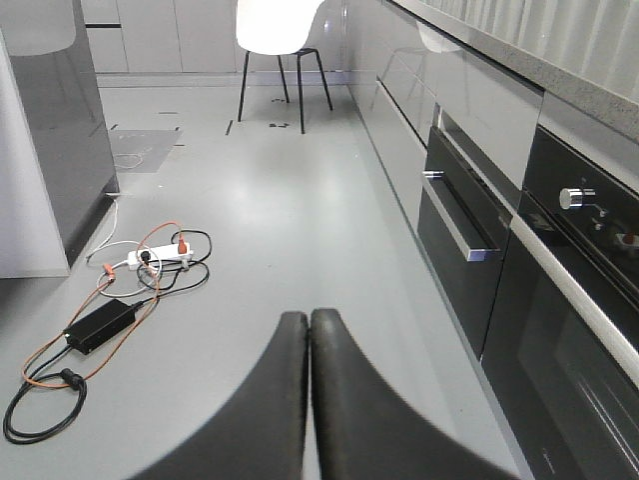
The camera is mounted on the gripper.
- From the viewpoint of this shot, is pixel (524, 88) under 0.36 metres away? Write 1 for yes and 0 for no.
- 0
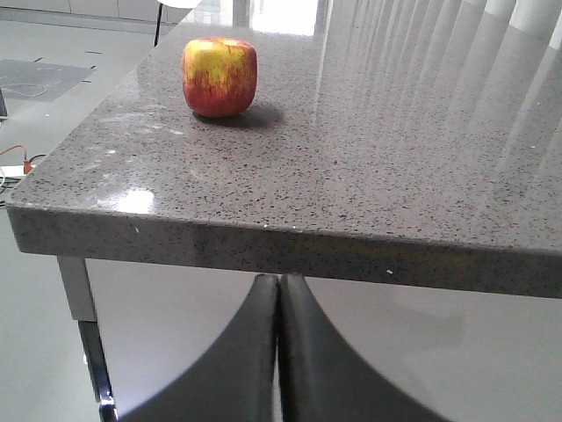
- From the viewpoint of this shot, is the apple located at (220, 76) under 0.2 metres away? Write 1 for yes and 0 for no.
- 0
